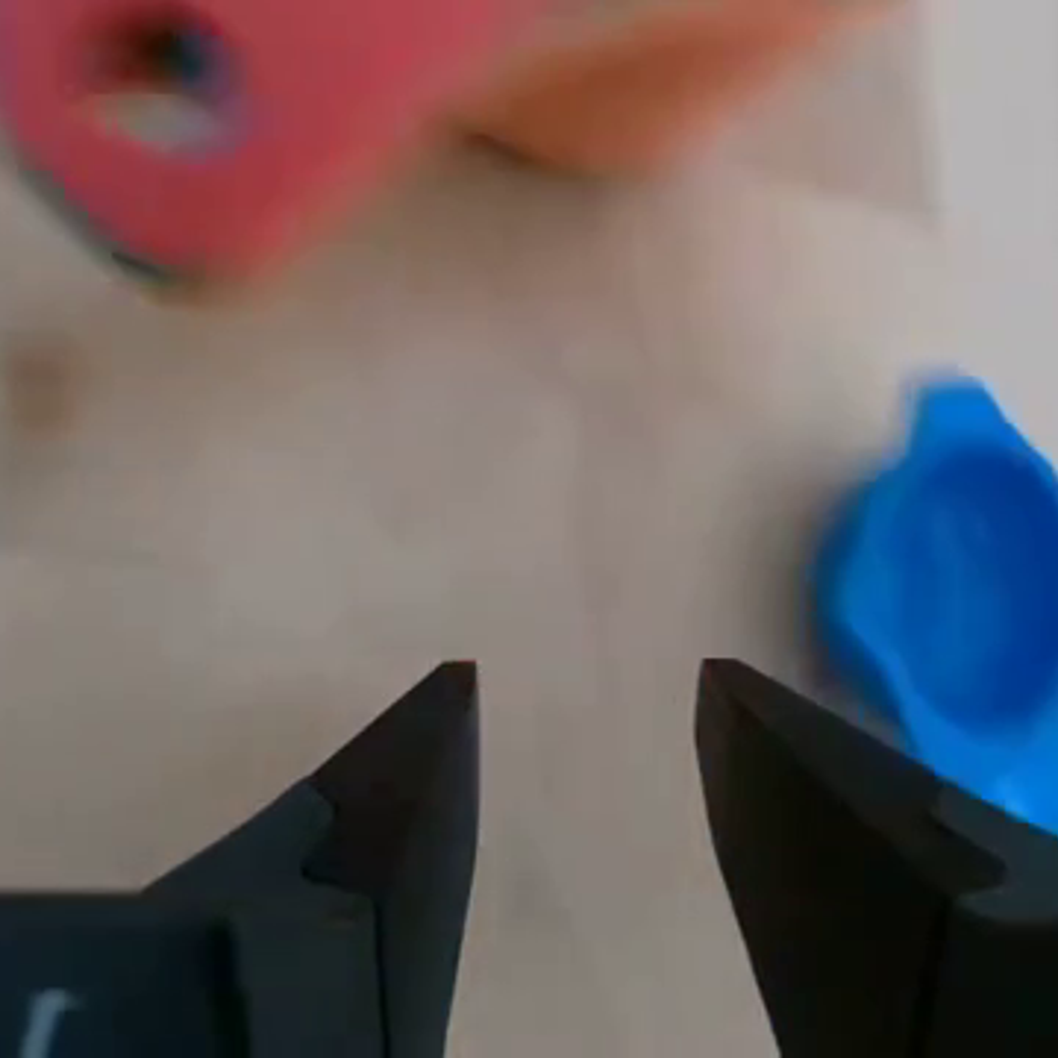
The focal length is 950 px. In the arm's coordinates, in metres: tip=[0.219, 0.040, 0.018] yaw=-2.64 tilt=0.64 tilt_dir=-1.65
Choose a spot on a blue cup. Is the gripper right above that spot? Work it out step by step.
Blue cup: pixel (968, 601)
Spot straight below the gripper: (486, 694)
Gap right in the picture ≈ 0.085 m
Gap up in the picture ≈ 0.016 m
Picture right, in the arm's axes = (cos(yaw), sin(yaw)) = (cos(-2.64), sin(-2.64)) = (-0.877, -0.481)
Picture up, in the arm's axes = (-sin(yaw), cos(yaw)) = (0.481, -0.877)
Move = gap right × picture right + gap up × picture up = 0.085 × (-0.877, -0.481) + 0.016 × (0.481, -0.877) = (-0.067, -0.055) m
New position = tip + move = (0.219, 0.040) + (-0.067, -0.055) = (0.152, -0.015) m
Length of the move = √((-0.067)² + (-0.055)²) = 0.087 m
Lined up (within 0.02 m)? 0.087 ≥ 0.02, so no
